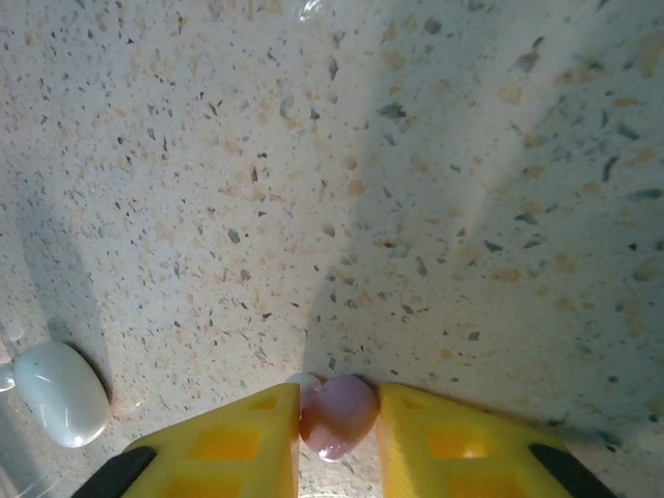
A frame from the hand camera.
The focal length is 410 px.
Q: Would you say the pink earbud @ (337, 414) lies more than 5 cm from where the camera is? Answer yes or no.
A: Yes
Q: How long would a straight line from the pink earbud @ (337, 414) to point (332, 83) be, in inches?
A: 2.5 in
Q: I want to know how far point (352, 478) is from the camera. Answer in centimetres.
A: 10.8 cm
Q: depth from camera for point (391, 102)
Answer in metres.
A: 0.067 m
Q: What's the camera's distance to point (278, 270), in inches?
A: 3.7 in
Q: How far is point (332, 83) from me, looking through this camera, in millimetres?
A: 71 mm
